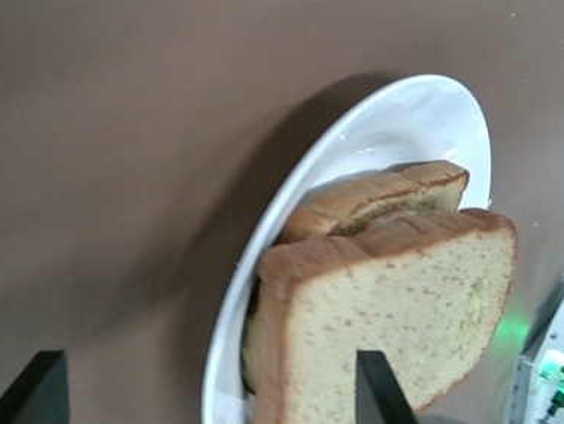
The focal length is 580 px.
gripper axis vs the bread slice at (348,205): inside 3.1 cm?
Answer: No
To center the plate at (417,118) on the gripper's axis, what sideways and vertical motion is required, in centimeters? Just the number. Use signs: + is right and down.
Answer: (+9.3, -6.8)
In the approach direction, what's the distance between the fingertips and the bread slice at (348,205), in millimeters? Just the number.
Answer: 93
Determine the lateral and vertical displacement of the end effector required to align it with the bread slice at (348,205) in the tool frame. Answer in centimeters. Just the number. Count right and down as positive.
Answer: (+5.4, -3.1)
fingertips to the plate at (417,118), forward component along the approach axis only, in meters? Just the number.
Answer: 0.125
